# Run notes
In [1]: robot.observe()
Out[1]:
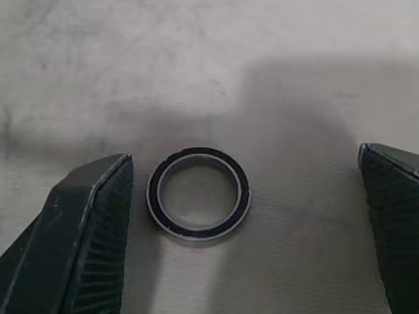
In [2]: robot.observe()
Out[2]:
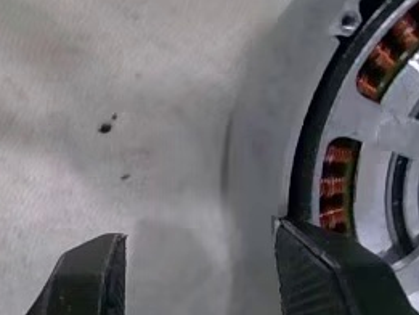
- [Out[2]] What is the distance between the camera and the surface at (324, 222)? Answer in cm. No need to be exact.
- From where the picture was taken, the surface at (324, 222) is about 12 centimeters away.
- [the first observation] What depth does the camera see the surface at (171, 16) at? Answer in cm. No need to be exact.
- The surface at (171, 16) is at a depth of 13 centimeters.
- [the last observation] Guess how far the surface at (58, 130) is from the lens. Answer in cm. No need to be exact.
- The image puts the surface at (58, 130) at a depth of 11 centimeters.
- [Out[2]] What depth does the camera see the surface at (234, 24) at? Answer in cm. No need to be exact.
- The z-distance from the camera to the surface at (234, 24) is 12 centimeters.
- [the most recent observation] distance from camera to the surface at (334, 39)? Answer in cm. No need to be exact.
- The distance from the camera to the surface at (334, 39) is 11 centimeters.
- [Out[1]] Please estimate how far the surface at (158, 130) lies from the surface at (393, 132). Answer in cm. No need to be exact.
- A straight line from the surface at (158, 130) to the surface at (393, 132) would be 5 centimeters long.
